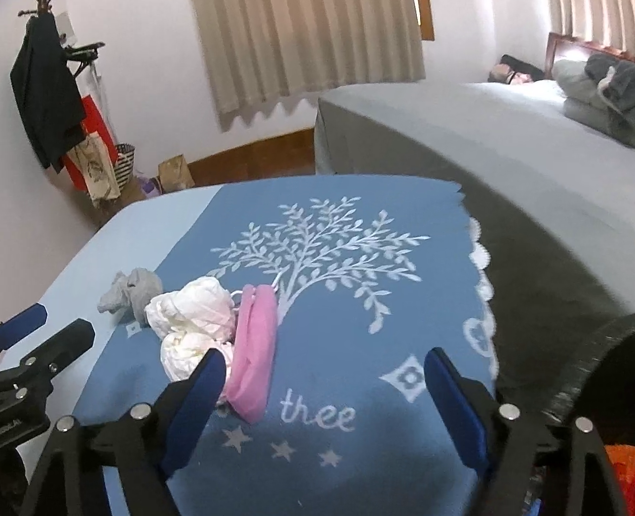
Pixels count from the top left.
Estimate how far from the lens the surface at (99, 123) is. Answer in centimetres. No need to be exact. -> 102 cm.
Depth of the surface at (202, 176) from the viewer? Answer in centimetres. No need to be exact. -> 200 cm.
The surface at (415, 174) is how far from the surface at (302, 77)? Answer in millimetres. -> 1479 mm.
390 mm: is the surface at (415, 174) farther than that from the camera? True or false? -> True.
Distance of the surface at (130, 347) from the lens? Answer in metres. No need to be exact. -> 0.21 m.
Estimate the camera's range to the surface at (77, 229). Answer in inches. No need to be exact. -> 48 in.
